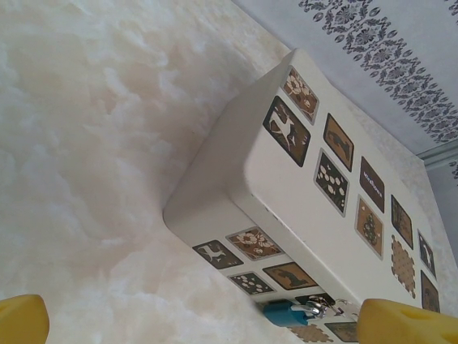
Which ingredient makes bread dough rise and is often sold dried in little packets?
Yeast
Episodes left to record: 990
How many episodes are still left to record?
990 episodes
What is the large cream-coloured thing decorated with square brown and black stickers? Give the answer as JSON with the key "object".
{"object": "box"}
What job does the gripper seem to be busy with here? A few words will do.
Possibly locking or unlocking a box
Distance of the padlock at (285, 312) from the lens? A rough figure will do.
The padlock at (285, 312) sits about 233 millimeters away.
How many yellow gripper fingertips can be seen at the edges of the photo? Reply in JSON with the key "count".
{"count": 2}
